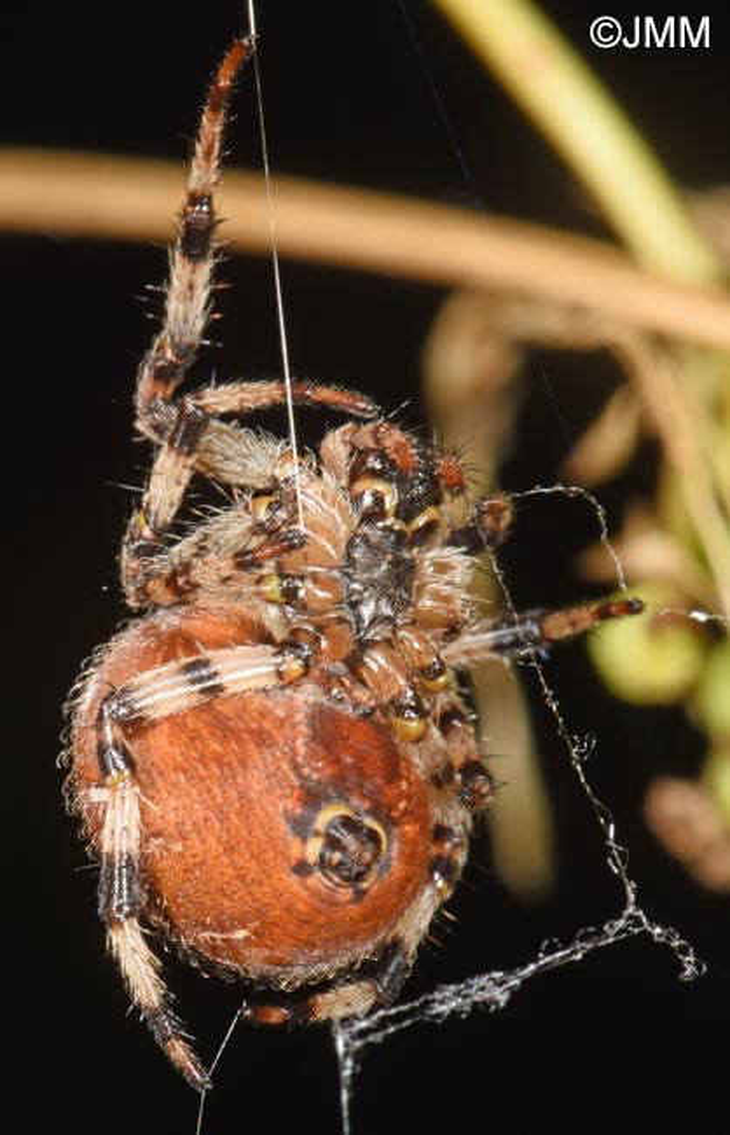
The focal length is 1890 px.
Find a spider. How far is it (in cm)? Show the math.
Pixel: (280, 685)
Edge pixels: (245, 39), (289, 1017)
Apparent size = √((289 − 245)² + (1017 − 39)²) = 979 px
Physical size ≈ 2.9 cm
Depth = focal length × physical size / apparent size = 1890 × 2.9 / 979 = 5.6 cm
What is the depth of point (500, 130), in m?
0.08
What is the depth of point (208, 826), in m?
0.05
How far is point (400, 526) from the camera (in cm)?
5.9
